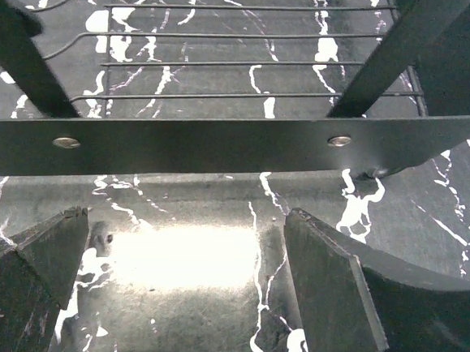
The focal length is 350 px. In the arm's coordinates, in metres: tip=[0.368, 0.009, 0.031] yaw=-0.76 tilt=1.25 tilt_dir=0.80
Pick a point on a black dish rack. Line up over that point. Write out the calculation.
Black dish rack: pixel (441, 53)
Going straight down, the gripper lands at: (183, 226)
Error right in the image ~ 0.114 m
Error up in the image ~ 0.067 m
Image right, in the arm's axes = (cos(yaw), sin(yaw)) = (cos(-0.76), sin(-0.76)) = (0.725, -0.689)
Image up, in the arm's axes = (-sin(yaw), cos(yaw)) = (0.689, 0.725)
Move = error right * image right + error up * image up = 0.114 * (0.725, -0.689) + 0.067 * (0.689, 0.725) = (0.129, -0.030) m
New position = tip + move = (0.368, 0.009) + (0.129, -0.030) = (0.497, -0.021) m
Length of the move = sqrt(0.129**2 + (-0.030)**2) = 0.132 m
Already lined up (within 0.02 m)? 0.132 >= 0.02, so no
